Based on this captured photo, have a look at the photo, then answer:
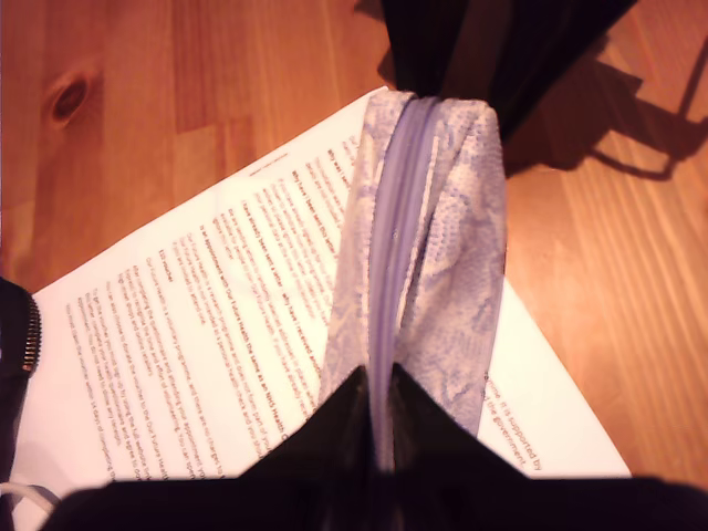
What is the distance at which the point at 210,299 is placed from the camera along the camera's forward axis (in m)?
0.24

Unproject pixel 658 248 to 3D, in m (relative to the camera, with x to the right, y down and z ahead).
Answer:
(0.116, -0.009, 0.197)

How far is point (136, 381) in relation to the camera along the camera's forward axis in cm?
23.8

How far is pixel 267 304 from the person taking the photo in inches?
9.11

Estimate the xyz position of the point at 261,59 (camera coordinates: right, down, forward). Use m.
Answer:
(-0.055, -0.116, 0.275)

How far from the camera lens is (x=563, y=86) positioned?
0.23m

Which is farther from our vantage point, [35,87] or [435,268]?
[35,87]

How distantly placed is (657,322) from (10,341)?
0.30 meters

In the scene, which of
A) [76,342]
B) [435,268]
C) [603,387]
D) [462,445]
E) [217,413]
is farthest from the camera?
[76,342]

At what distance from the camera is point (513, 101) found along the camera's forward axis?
0.577 feet

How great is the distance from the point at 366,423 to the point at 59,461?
0.20m

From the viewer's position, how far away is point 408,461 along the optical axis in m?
0.10

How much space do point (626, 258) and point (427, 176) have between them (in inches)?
4.28

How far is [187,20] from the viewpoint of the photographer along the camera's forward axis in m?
0.30

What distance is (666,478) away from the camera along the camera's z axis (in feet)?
0.57

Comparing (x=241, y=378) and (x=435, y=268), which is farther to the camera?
(x=241, y=378)

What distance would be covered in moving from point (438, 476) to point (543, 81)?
0.485 ft

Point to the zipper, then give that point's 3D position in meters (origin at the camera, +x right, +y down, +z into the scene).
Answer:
(394, 267), at (0.009, -0.001, 0.131)
